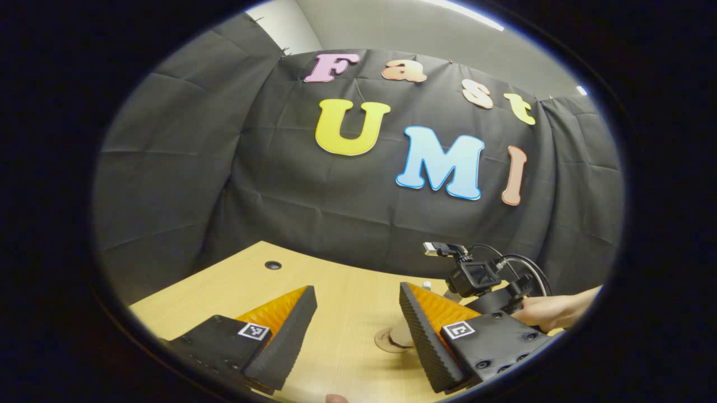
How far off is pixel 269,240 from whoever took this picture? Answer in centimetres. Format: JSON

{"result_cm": 82.5}

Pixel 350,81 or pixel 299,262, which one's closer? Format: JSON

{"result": "pixel 299,262"}

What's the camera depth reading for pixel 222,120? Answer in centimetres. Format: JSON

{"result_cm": 66.9}

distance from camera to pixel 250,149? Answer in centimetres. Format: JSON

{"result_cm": 83.2}

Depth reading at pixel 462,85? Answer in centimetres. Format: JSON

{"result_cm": 70.0}

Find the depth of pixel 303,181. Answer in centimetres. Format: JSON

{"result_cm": 80.0}

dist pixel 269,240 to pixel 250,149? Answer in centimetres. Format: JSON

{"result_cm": 58.0}

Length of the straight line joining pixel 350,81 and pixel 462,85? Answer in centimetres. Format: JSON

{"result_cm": 67.3}

